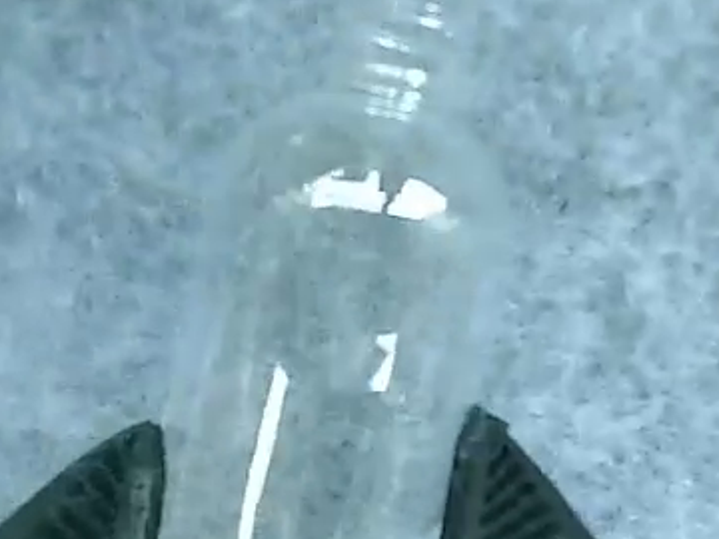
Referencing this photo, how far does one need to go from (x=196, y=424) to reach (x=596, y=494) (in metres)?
0.067

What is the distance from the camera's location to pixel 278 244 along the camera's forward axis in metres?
0.139

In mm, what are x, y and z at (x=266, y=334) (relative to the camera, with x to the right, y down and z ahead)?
(-14, 10, 139)

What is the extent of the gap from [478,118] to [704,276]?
4.4 centimetres

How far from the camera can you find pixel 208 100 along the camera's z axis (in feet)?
0.440

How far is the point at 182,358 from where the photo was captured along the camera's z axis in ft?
0.464

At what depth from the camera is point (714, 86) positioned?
0.140m

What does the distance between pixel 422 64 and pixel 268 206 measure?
0.103 feet

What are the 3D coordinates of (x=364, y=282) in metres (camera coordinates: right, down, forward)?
(0.001, 0.002, 0.141)

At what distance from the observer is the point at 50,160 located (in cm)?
13.4

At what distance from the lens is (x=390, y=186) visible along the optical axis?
139 millimetres

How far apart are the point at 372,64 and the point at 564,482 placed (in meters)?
0.075

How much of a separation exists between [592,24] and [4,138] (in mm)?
89

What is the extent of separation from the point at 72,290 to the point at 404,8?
66 millimetres

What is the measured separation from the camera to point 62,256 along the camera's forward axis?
0.448 ft

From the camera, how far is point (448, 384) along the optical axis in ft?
0.466

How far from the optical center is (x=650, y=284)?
0.476 feet

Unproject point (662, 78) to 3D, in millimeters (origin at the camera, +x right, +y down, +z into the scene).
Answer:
(45, -29, 139)
